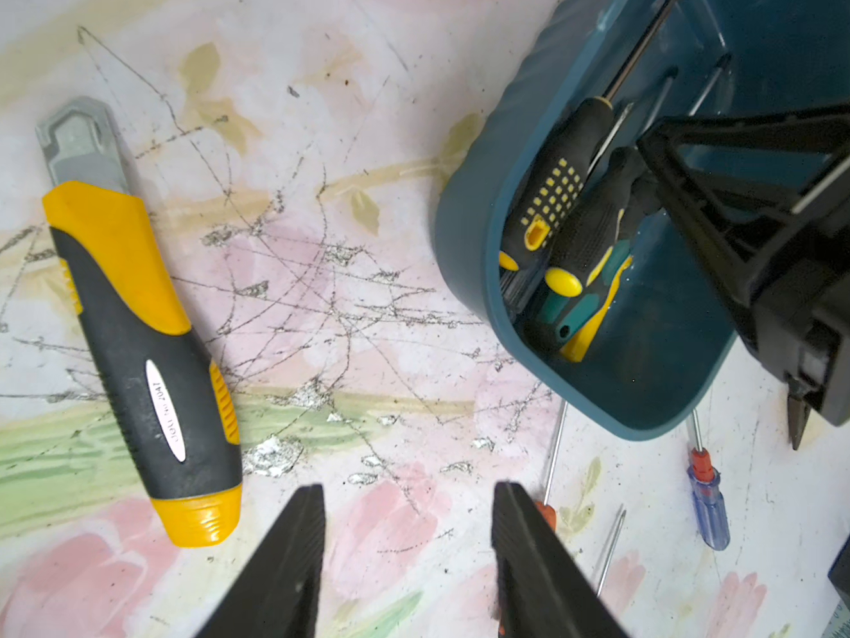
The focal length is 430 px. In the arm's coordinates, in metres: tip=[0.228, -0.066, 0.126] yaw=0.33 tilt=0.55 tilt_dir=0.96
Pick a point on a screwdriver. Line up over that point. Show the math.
Screwdriver: at (705, 477)
Spot straight below the gripper: (298, 350)
Error right in the image ≈ 0.301 m
Error up in the image ≈ -0.137 m
Image right, in the arm's axes = (cos(yaw), sin(yaw)) = (cos(0.33), sin(0.33)) = (0.946, 0.324)
Image up, in the arm's axes = (-sin(yaw), cos(yaw)) = (-0.324, 0.946)
Move = error right · image right + error up · image up = 0.301 · (0.946, 0.324) + (-0.137) · (-0.324, 0.946) = (0.329, -0.032) m
Goal = tip + move = (0.228, -0.066) + (0.329, -0.032) = (0.557, -0.098) m
Length of the move = √(0.329² + (-0.032)²) = 0.331 m
Lined up already (within 0.02 m)? 0.331 ≥ 0.02, so no
